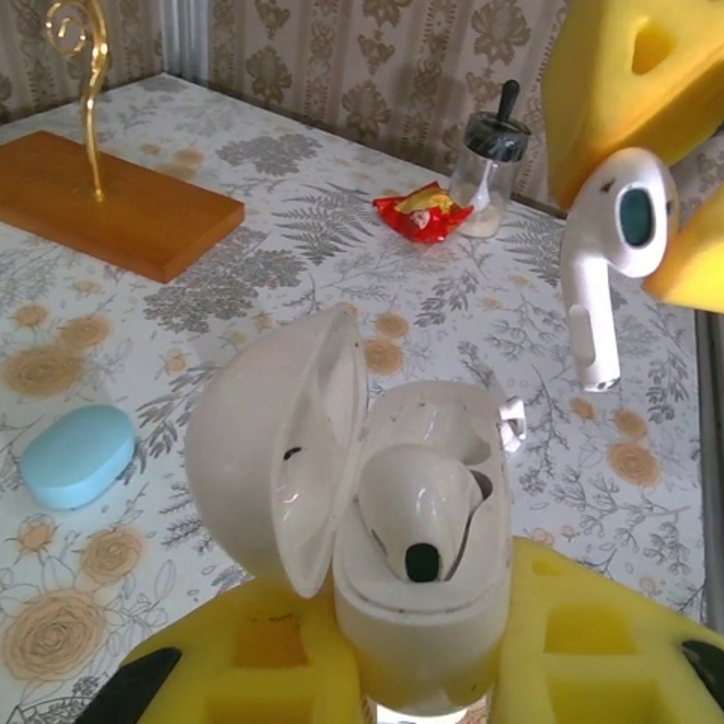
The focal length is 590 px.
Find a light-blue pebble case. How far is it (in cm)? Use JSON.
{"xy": [79, 453], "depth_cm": 30.3}
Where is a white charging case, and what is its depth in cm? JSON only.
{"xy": [430, 604], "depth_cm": 5.8}
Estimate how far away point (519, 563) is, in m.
0.08
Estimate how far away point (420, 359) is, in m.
0.46
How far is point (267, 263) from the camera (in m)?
0.50
